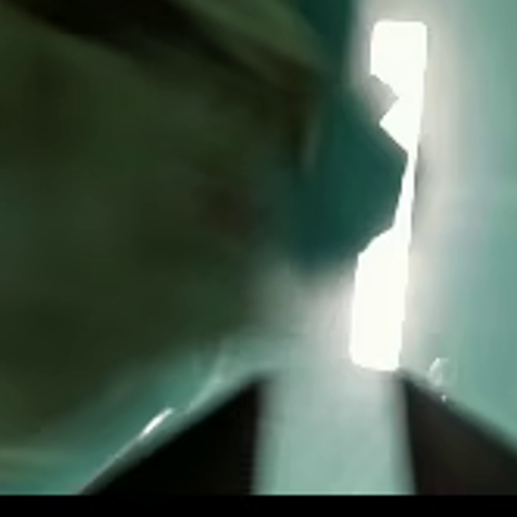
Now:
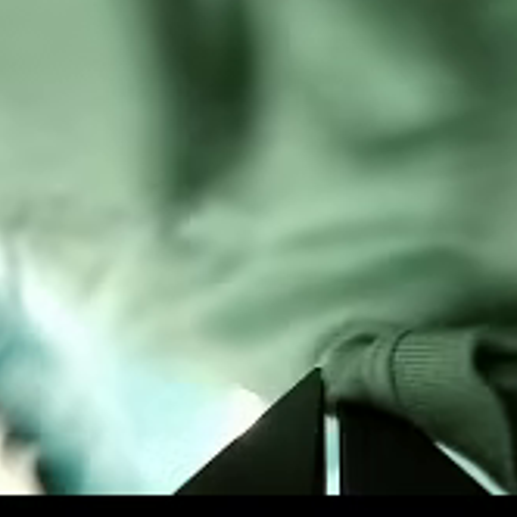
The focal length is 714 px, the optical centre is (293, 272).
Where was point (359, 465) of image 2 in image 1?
on the gripper
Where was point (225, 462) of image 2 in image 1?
on the gripper
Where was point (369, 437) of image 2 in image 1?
on the gripper
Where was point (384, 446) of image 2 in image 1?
on the gripper
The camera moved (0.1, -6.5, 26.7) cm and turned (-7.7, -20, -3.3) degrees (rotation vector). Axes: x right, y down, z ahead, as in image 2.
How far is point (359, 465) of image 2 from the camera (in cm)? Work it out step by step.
Same point in image 1: it moves with the camera, so can't triangulate
Estimated depth ≈ 11.9 cm
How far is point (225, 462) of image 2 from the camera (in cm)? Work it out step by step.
Same point in image 1: it moves with the camera, so can't triangulate
Estimated depth ≈ 11.6 cm
